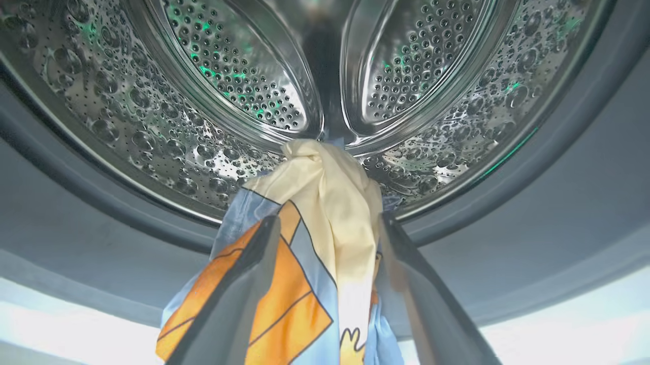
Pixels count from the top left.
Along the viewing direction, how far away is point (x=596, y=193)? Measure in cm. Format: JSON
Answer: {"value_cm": 12.2}
